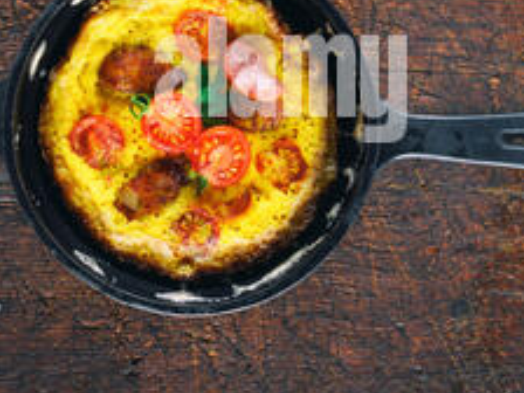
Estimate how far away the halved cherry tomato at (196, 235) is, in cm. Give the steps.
Edges: (171, 229), (221, 229)
Real size ≈ 2.3 cm
Apparent size = 221 - 171 = 50 px
Focal length ≈ 1350 px
Depth = focal length · real size / apparent size = 1350 · 2.3 / 50 = 62.1 cm
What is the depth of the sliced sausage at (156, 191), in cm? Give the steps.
Edges: (121, 213), (184, 161)
Real size ≈ 3.7 cm
Apparent size = √((184 - 121)² + (213 - 161)²) = 82 px
Depth = focal length · real size / apparent size = 1350 · 3.7 / 82 = 60.9 cm
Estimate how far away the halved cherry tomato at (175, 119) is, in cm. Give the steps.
Edges: (173, 91), (172, 154)
Real size ≈ 2.8 cm
Apparent size = √((173 - 172)² + (154 - 91)²) = 63 px
Depth = focal length · real size / apparent size = 1350 · 2.8 / 63 = 60.0 cm
